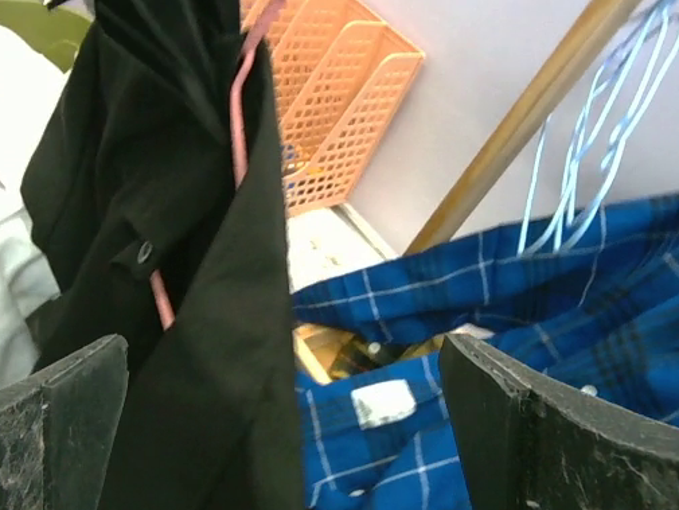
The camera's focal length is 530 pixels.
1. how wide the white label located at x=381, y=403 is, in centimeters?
~3.9 centimeters
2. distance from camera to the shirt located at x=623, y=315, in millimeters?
~477 millimeters
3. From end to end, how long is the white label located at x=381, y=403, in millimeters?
~60 millimeters
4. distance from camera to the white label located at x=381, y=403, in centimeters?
~53.1 centimeters
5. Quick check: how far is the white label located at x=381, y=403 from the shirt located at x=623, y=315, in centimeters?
~23.8 centimeters
